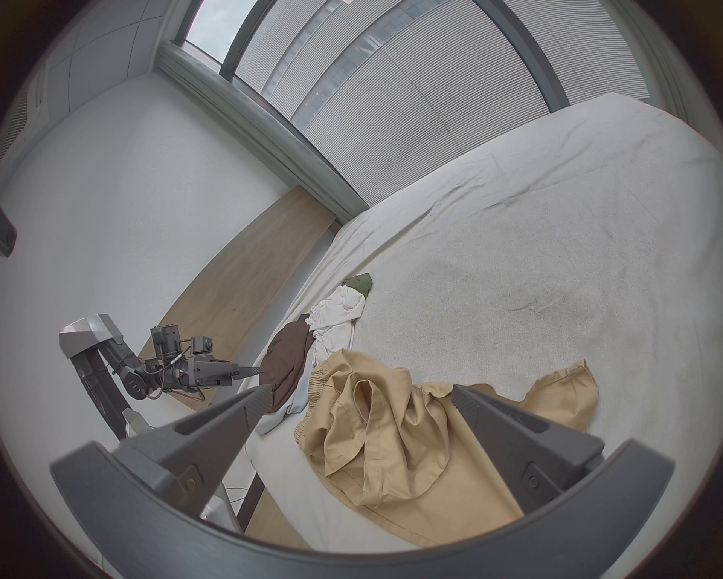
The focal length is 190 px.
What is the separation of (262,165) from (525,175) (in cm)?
159.9

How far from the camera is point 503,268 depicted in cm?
29.0

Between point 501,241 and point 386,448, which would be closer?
point 386,448

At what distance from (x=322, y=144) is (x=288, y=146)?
0.247 metres

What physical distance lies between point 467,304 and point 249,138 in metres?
1.672

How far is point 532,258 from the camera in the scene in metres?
0.256

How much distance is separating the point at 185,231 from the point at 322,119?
43.03 inches

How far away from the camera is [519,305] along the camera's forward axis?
234mm

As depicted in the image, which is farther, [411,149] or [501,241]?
[411,149]

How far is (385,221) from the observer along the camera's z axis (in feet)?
2.886

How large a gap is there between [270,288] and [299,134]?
1.115 meters

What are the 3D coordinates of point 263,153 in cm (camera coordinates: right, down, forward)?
(-71.3, -99.8, 116.2)

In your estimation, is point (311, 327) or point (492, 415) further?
point (311, 327)

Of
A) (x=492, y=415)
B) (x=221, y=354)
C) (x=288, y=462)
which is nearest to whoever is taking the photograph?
(x=492, y=415)

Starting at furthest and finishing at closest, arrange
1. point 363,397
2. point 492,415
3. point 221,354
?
point 221,354 > point 363,397 > point 492,415

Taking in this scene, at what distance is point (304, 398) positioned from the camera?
433 millimetres

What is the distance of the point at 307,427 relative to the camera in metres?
0.253

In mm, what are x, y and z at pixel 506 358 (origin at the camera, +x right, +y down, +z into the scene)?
(187, 88, 208)

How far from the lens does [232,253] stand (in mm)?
927

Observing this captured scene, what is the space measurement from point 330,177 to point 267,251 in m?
0.649

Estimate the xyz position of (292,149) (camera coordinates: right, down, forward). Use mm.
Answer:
(-448, -921, 1067)

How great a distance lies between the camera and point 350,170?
1.253 metres

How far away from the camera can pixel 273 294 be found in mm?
1021
